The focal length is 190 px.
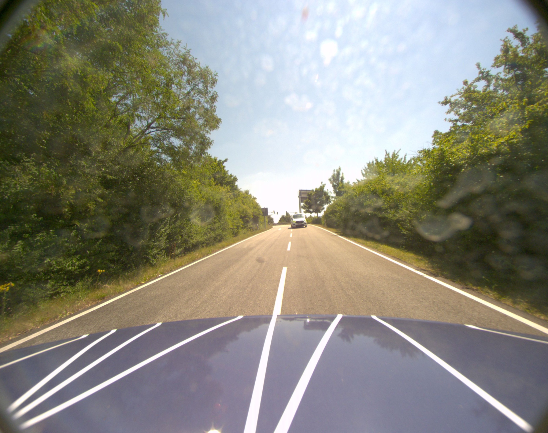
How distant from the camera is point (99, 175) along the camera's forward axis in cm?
629

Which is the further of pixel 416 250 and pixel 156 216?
pixel 416 250

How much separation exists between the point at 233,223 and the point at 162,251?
37.8ft

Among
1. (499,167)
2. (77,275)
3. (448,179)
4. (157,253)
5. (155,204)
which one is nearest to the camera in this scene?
(499,167)

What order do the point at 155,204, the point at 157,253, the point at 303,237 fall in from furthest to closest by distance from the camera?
the point at 303,237, the point at 155,204, the point at 157,253

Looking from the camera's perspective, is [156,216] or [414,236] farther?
[414,236]

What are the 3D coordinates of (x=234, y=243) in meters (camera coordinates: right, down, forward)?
(-2.71, 1.69, 12.95)

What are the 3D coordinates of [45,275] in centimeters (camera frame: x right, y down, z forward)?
(-502, 123, 420)

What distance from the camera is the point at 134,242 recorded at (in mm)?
6876

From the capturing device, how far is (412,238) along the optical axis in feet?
29.8

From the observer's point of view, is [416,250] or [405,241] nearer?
[416,250]

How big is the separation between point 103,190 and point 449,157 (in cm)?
1114

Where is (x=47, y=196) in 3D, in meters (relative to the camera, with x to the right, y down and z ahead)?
(-4.99, -0.49, 4.22)

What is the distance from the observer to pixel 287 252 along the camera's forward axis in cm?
887

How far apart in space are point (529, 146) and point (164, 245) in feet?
36.3

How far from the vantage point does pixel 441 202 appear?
6.05 metres

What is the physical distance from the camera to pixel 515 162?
4488 mm

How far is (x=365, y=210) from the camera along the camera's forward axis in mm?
13863

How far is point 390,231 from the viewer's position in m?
10.2

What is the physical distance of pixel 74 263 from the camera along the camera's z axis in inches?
184

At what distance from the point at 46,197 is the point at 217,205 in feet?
29.6

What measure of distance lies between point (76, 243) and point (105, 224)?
0.83 meters

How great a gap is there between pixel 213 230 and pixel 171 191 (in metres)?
3.96
